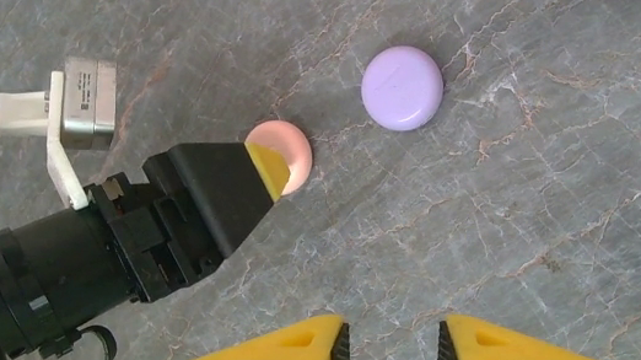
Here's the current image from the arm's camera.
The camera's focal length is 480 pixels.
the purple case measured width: 48 millimeters
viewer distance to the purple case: 274 millimeters
